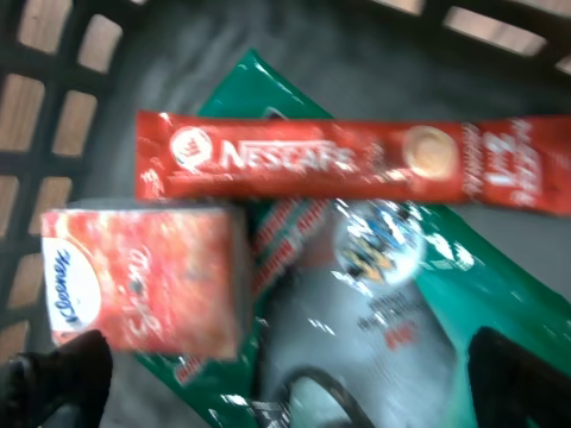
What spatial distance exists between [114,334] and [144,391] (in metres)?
0.06

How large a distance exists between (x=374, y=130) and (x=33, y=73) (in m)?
0.12

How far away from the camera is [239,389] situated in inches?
6.39

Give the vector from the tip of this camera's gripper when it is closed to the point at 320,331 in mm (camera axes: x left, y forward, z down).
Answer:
(-13, 56, 12)

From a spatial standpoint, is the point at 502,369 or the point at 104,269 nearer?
the point at 502,369

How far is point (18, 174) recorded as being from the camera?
140 millimetres

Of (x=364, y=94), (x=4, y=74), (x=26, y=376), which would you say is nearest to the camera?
(x=26, y=376)

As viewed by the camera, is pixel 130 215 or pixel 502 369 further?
pixel 130 215

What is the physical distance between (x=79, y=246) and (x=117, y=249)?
14 mm

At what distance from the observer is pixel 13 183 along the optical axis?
140mm

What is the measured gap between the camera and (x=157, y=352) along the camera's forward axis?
0.14m

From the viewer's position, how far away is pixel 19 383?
0.07 meters

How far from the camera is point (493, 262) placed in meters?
0.14

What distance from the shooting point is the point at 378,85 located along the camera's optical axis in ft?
0.49

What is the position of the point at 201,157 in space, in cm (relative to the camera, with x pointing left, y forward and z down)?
(3.1, 14.4, -2.1)

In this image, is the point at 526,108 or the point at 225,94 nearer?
the point at 526,108

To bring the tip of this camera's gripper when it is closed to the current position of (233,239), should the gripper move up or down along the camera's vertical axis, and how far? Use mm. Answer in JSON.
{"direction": "up", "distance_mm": 25}

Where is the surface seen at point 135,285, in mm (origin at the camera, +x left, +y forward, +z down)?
(52, 134, 25)

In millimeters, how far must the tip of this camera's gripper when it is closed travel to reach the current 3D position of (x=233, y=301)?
42

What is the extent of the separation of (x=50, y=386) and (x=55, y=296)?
7.9 centimetres

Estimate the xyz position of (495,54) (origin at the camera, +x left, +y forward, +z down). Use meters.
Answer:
(-0.073, 0.132, -0.056)

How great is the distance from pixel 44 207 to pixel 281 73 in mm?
110

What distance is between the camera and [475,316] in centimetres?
13.9

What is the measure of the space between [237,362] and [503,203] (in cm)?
12.0

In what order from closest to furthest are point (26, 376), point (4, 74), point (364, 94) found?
point (26, 376), point (4, 74), point (364, 94)

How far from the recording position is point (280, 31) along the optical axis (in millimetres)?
155

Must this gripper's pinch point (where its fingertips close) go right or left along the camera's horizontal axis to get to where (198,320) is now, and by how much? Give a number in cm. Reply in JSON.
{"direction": "left", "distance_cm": 3.0}
